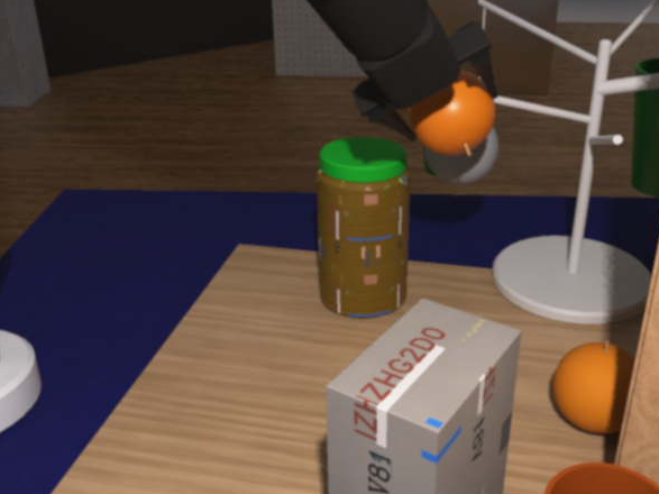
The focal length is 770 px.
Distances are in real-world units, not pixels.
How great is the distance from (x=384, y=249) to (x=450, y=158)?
0.099 metres

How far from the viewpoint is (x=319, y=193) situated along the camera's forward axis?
0.680 metres

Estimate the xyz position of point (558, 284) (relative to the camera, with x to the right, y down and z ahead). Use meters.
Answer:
(0.223, 0.037, 0.734)

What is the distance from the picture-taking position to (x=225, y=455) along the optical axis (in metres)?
0.563

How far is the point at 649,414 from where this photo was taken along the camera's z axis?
430 millimetres

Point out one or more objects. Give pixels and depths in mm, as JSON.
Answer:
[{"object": "jar", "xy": [363, 226], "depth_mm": 663}]

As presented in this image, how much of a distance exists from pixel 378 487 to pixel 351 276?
309 millimetres

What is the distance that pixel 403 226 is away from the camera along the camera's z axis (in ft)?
2.246

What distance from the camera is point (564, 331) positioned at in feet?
2.255

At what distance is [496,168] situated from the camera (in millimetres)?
2668

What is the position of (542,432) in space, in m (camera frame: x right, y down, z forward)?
(0.161, 0.140, 0.571)

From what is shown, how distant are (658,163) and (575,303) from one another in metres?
0.148

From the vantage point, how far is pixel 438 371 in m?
0.395

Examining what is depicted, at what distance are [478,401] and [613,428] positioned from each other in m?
0.204

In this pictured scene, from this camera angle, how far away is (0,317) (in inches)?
28.95
